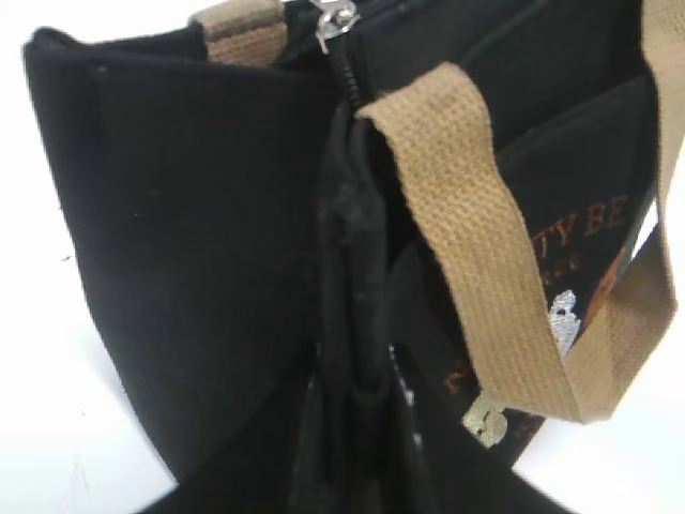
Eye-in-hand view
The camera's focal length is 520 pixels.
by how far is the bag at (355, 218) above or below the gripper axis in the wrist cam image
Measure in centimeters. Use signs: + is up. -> 4.6
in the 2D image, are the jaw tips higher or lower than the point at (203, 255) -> lower
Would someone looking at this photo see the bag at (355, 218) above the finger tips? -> yes
